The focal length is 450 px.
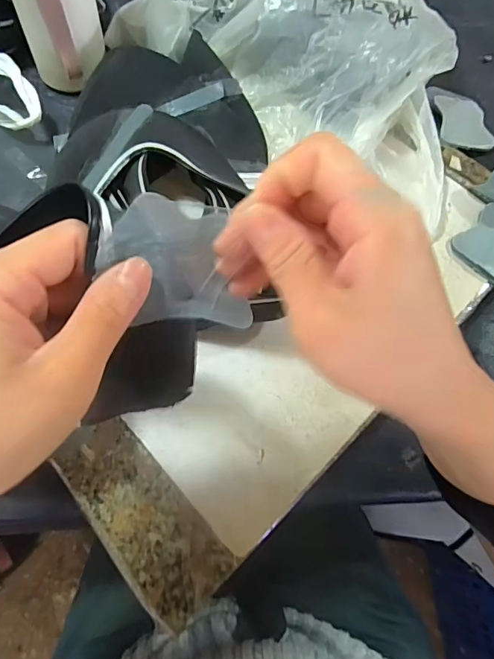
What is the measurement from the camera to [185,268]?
0.645 ft

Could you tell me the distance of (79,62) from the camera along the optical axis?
0.436m

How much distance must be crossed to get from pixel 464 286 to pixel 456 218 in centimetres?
7.2

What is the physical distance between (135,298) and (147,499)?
0.205 meters

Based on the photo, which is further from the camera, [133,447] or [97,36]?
[97,36]

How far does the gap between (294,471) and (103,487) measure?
140 mm

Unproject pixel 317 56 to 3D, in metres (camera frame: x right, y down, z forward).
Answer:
(0.065, -0.259, 0.402)

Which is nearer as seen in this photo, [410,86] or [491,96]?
[410,86]

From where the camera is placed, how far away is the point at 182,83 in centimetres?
40.9

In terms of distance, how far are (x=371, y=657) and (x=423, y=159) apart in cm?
43.6

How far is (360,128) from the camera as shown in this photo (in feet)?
1.364

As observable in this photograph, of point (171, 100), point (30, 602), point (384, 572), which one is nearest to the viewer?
point (171, 100)

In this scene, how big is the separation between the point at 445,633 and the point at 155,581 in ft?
2.781

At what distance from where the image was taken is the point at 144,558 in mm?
317

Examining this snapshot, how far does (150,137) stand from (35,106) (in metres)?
0.151

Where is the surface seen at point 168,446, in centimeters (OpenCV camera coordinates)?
(-6.1, 8.6, 34.3)

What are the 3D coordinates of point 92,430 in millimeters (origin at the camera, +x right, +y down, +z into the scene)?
(-118, 75, 340)

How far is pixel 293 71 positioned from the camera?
0.418 m

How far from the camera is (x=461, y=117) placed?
0.486m

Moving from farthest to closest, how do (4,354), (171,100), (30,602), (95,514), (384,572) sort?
(30,602) → (384,572) → (171,100) → (95,514) → (4,354)

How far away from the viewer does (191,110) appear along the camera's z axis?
16.25 inches

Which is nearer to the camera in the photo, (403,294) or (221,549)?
(403,294)

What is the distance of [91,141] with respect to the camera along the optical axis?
0.388 meters
